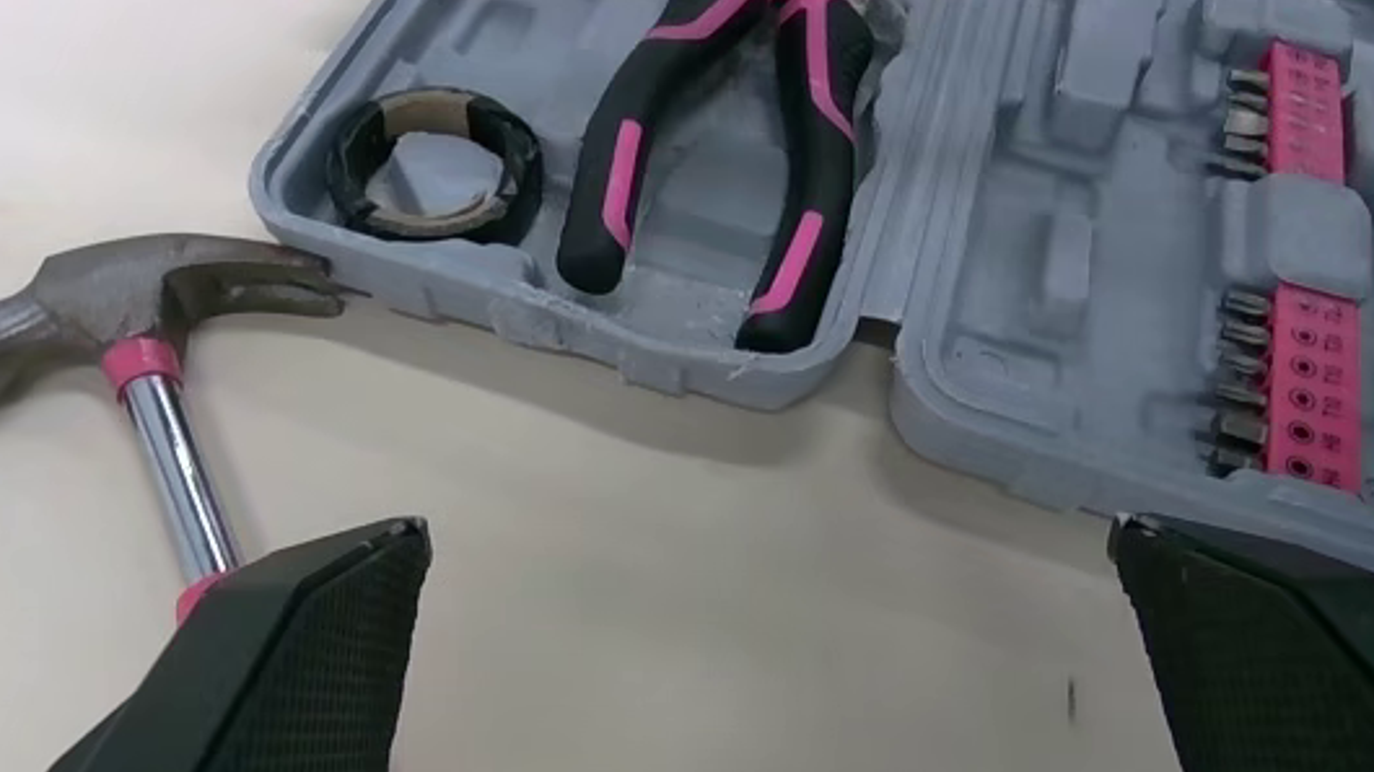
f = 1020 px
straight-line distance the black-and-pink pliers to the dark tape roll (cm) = 6.2
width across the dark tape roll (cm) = 4.2
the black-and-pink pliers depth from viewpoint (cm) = 21.0
